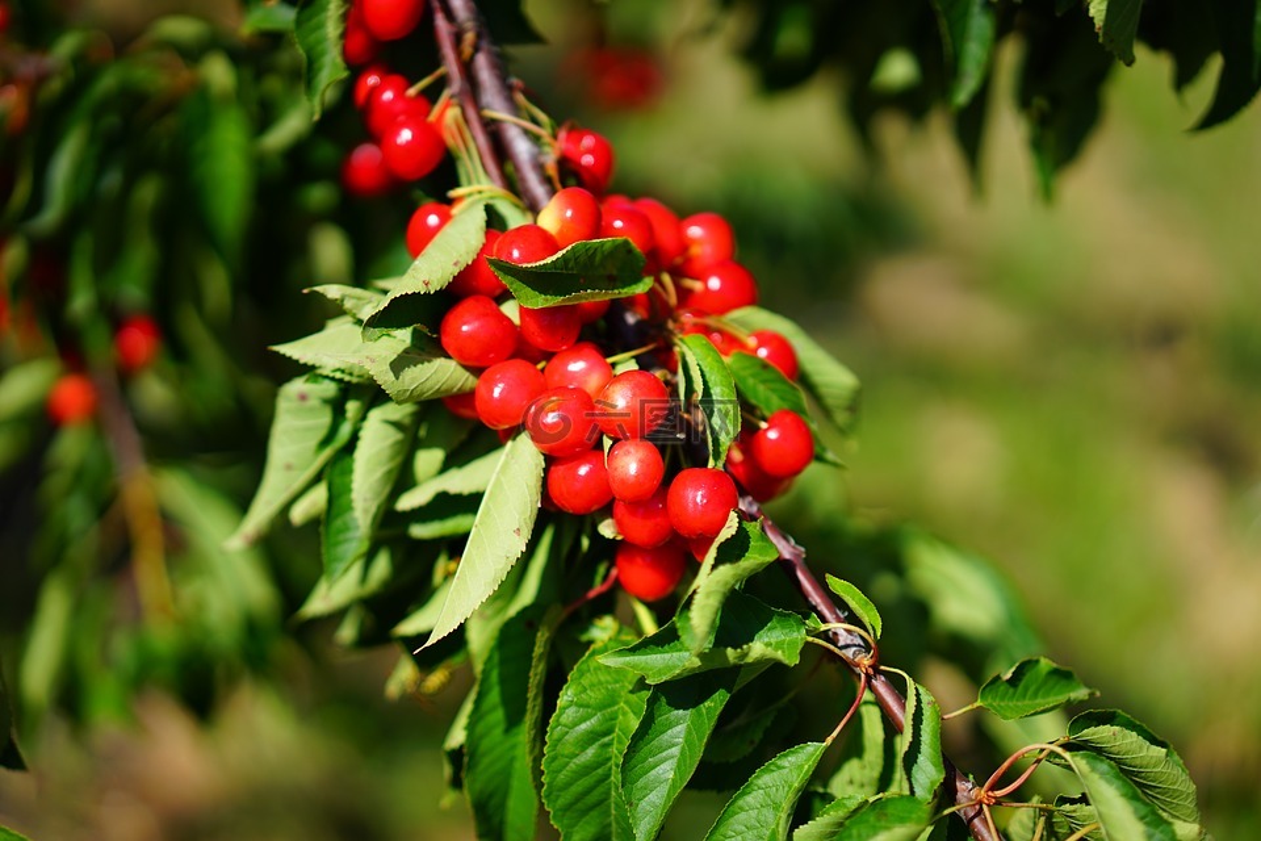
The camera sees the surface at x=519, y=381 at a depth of 362 mm.
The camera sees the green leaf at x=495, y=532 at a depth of 361 mm.
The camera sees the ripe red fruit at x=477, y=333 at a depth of 366 mm.
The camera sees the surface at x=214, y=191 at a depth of 485 mm.
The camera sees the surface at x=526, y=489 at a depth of 364 mm.
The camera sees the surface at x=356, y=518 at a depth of 396 mm.
